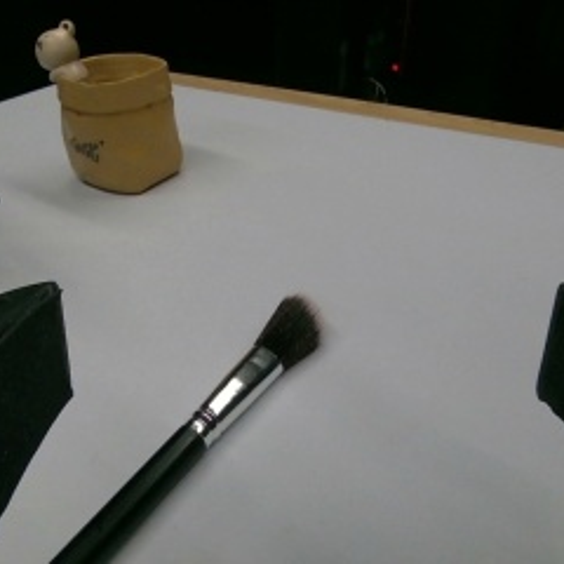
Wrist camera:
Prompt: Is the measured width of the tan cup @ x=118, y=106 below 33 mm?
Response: No

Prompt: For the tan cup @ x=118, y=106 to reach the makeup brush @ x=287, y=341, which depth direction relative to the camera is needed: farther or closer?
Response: closer

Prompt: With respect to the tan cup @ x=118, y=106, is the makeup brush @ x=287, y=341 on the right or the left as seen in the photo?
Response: right

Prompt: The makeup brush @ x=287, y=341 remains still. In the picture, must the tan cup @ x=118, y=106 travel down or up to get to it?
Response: down

